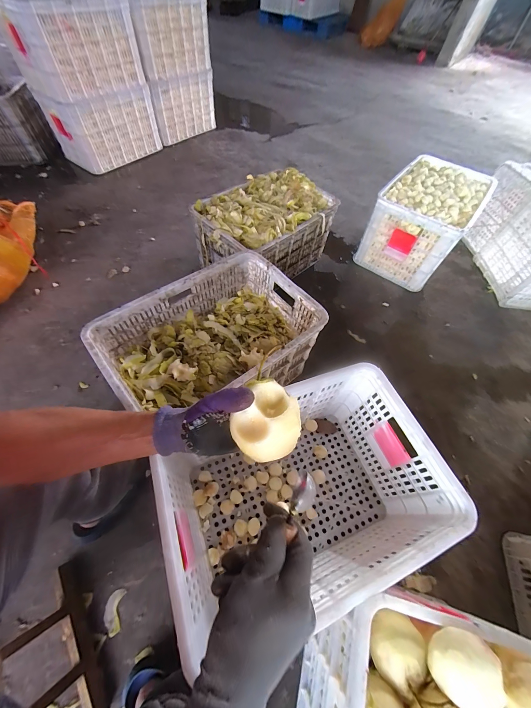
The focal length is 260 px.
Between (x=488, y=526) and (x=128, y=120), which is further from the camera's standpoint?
(x=128, y=120)

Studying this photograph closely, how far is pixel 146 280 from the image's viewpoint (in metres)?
1.088

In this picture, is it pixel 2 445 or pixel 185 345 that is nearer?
pixel 2 445

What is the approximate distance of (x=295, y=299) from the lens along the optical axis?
75.3cm

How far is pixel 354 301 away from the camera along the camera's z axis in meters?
1.118

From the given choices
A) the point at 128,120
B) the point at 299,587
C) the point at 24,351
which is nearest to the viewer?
the point at 299,587

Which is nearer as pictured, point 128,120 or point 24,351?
point 24,351

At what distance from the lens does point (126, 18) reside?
123.7 centimetres

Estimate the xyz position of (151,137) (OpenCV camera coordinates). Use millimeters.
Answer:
(-699, -1335, 1594)

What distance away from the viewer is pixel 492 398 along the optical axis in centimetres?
92.9

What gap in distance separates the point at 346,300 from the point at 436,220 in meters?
0.412

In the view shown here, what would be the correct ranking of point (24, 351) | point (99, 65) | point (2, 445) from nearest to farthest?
1. point (2, 445)
2. point (24, 351)
3. point (99, 65)

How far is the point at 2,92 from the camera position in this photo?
4.447 feet

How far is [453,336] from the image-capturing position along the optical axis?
3.476ft

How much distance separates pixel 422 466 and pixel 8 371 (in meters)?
1.242

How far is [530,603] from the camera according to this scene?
0.602 metres

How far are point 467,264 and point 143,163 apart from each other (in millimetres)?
1914

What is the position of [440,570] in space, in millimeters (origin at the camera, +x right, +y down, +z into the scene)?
(464, 574, 687)

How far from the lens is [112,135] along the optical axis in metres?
1.434

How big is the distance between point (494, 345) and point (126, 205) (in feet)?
5.986

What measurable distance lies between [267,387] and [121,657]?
712 millimetres

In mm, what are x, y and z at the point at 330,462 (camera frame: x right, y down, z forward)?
(192, 321, 766)

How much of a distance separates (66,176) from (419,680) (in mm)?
2375
